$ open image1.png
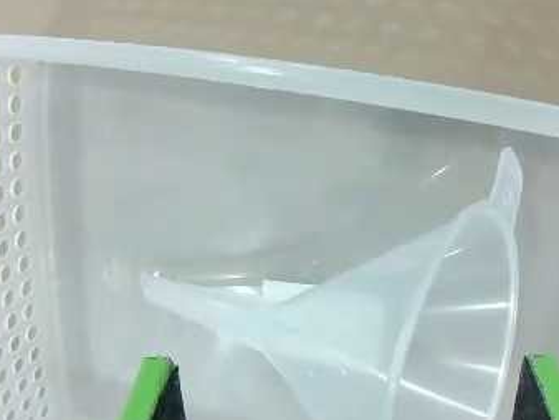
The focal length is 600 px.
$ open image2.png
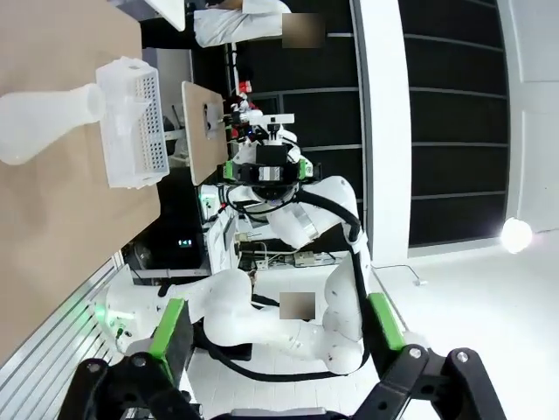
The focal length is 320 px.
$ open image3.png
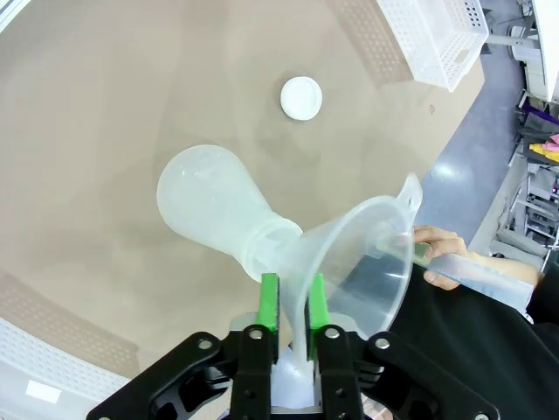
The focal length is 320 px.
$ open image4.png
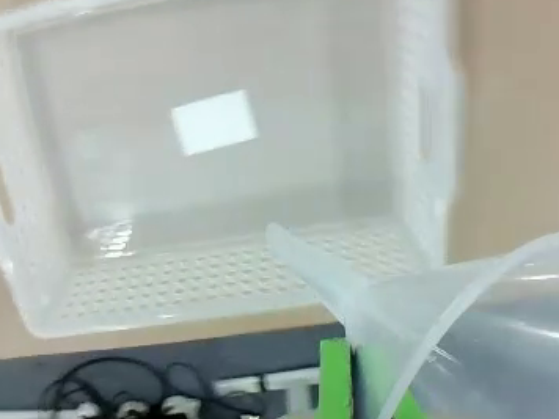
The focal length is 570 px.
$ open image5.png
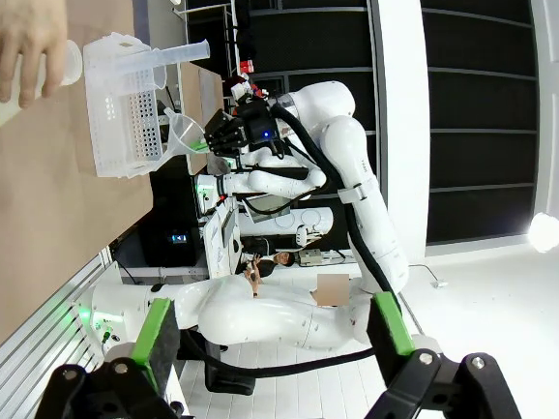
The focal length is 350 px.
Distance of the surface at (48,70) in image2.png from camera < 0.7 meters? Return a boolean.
True

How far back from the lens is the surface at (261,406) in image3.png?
0.072 meters.

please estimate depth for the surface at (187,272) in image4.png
0.405 meters.

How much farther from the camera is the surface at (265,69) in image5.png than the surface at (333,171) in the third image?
3.842 meters.

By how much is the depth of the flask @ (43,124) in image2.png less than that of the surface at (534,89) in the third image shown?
2.129 meters.

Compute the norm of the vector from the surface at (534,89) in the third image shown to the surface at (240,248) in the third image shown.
3.807 meters.

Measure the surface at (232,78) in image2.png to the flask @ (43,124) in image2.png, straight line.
3.660 meters.

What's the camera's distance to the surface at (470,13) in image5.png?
3.788 meters.

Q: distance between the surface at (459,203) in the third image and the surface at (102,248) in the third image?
2.827 meters.

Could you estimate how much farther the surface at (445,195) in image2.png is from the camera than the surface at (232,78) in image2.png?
0.933 meters.

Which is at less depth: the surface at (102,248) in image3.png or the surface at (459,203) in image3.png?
The surface at (102,248) in image3.png.

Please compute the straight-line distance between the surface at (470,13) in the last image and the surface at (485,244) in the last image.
3.354 meters.

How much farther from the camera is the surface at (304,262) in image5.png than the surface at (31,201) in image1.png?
4.389 meters.

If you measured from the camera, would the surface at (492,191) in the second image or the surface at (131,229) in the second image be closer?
The surface at (131,229) in the second image.

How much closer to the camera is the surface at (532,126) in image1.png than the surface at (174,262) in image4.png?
0.303 meters.

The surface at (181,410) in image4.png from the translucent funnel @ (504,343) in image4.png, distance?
1.668 meters.

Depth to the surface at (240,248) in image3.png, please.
0.212 meters.

